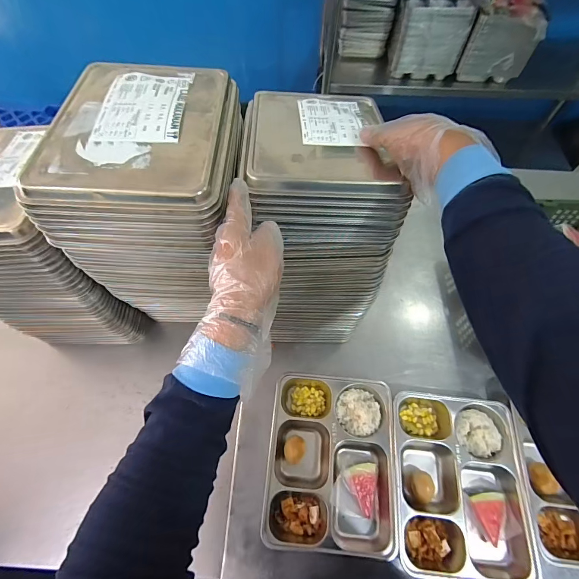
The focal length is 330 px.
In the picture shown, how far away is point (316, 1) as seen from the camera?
1.71 m

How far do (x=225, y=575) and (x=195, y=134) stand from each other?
686 millimetres

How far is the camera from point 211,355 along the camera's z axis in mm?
282

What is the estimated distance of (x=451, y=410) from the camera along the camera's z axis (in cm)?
63.1

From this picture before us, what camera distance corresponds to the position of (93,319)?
2.062 feet

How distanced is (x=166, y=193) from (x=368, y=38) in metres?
1.63

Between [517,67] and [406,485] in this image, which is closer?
[406,485]

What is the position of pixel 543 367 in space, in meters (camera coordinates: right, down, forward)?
(0.186, 0.057, 0.241)

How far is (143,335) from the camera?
2.462 ft

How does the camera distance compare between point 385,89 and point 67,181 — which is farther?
point 385,89

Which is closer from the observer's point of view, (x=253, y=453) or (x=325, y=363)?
(x=253, y=453)

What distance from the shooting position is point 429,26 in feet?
4.30

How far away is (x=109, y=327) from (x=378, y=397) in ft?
1.80

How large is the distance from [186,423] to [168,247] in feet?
0.75

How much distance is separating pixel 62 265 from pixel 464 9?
164.1 centimetres

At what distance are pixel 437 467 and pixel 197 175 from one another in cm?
64.5

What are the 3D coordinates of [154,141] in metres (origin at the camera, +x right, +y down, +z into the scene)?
(-0.162, -0.178, 0.394)

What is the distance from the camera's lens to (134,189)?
35.6 cm

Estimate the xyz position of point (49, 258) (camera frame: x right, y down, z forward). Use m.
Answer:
(-0.362, -0.046, 0.494)

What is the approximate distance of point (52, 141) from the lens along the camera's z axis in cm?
38.6

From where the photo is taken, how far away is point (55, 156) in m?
0.37

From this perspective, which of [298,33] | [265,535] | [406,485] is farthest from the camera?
[298,33]

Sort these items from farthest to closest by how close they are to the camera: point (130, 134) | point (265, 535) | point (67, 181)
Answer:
1. point (265, 535)
2. point (130, 134)
3. point (67, 181)
